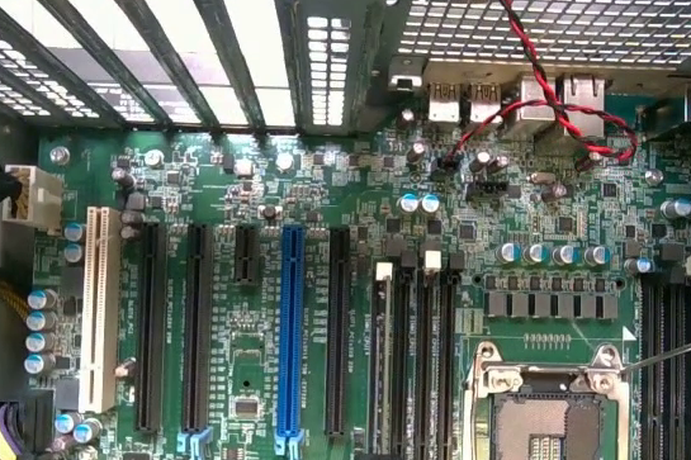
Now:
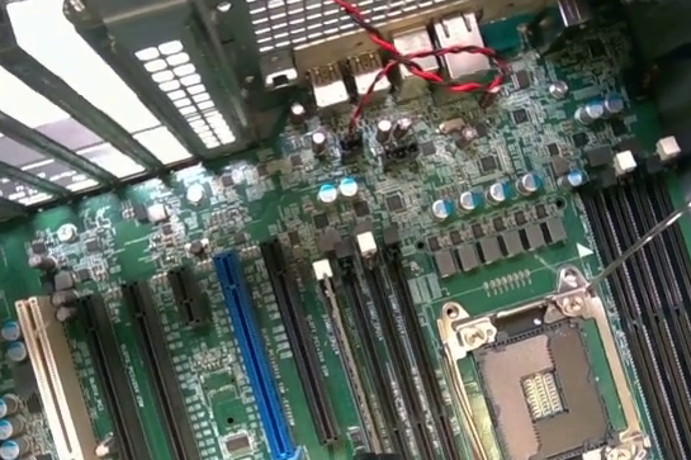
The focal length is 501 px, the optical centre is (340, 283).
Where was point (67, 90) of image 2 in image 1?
[229, 31]
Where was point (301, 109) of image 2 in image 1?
[410, 116]
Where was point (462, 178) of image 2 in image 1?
[536, 229]
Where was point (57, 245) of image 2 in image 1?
[141, 166]
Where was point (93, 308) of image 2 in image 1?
[156, 236]
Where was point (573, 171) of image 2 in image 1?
[642, 258]
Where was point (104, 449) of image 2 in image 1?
[124, 371]
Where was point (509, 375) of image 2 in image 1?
[520, 428]
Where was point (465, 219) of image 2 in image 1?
[527, 269]
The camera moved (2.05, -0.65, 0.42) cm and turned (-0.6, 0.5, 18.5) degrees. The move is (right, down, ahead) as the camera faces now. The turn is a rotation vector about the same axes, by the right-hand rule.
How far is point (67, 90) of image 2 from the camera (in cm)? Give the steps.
In image 1: (229, 31)
Lens distortion: small
Without the rotation = (229, 31) rotated by (0.6, -0.5, -18.5) degrees = (148, 73)
Shift in x = 148 − 67 = 81 px
Pixels from centre = 148 − 340 = -192 px
Depth = (focal length × move right − pixels from centre × move ahead) ÷ shift = (501 × 2.05 − (-192) × 0.42) ÷ 81 = (1027.05 − (-80.64)) ÷ 81 = 1107.69 ÷ 81 = 13.7 cm
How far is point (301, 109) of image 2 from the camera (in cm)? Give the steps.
In image 1: (410, 116)
Lens distortion: small
Without the rotation = (410, 116) rotated by (0.6, -0.5, -18.5) degrees = (348, 97)
Shift in x = 348 − 301 = 47 px
Pixels from centre = 348 − 340 = 8 px
Depth = (focal length × move right − pixels from centre × move ahead) ÷ shift = (501 × 2.05 − 8 × 0.42) ÷ 47 = (1027.05 − 3.36) ÷ 47 = 1023.69 ÷ 47 = 21.8 cm
